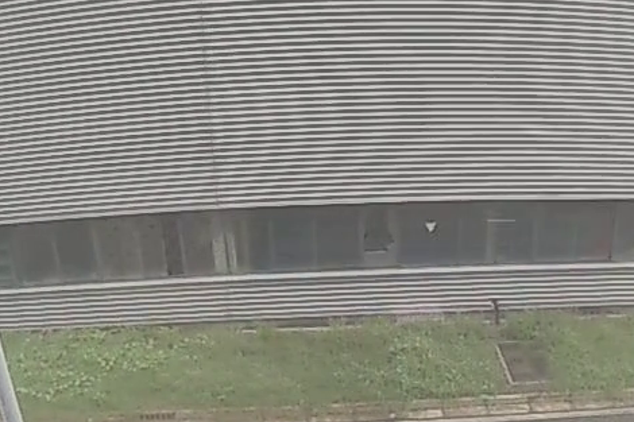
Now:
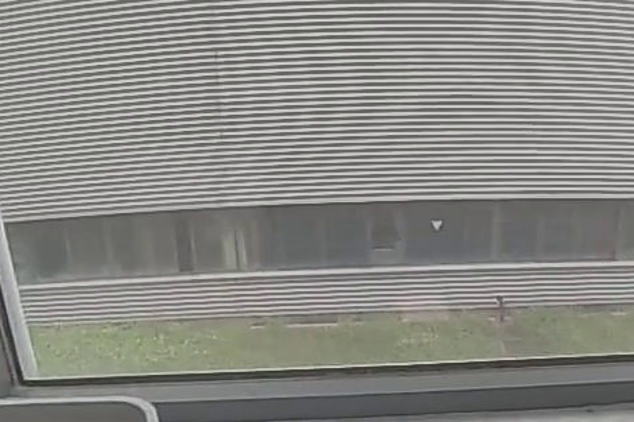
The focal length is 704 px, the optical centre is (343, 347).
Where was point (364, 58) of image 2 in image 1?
[357, 72]
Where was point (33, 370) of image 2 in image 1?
out of view
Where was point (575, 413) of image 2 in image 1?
out of view
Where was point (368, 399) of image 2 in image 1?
out of view
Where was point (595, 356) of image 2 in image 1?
out of view
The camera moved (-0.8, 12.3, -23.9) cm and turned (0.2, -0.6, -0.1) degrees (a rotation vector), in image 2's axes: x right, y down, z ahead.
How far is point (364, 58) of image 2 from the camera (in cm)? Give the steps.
Match in image 1: (357, 72)
Lens distortion: too large to triangulate
Depth by eye: about 101.4 cm
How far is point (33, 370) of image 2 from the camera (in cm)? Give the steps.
Match in image 1: out of view, so can't triangulate
Depth by eye: about 123.0 cm
